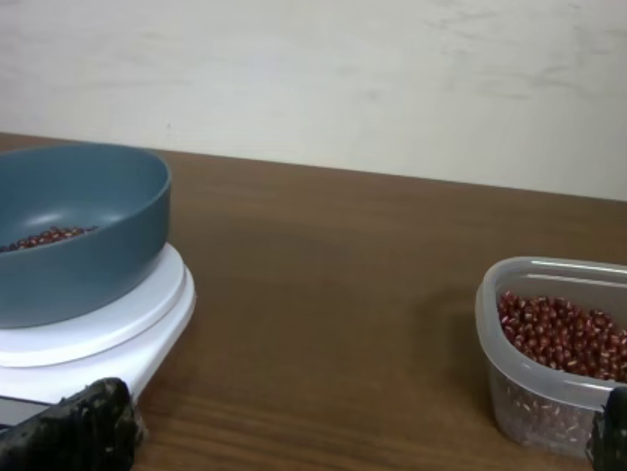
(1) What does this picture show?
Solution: A blue bowl with some small red beans sits on a white scale-like device on a brown wooden table, with a clear plastic container of more red beans to the right and black gripper tips at the lower edges.
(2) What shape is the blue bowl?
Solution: The blue bowl is round.
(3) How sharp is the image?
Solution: Slightly soft and grainy.
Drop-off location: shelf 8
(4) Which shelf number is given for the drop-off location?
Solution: The drop-off location is shelf 8.
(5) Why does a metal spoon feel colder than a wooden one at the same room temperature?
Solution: Metal conducts heat away from your hand faster than wood does.
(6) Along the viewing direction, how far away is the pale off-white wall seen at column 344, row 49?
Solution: 56.2 cm.
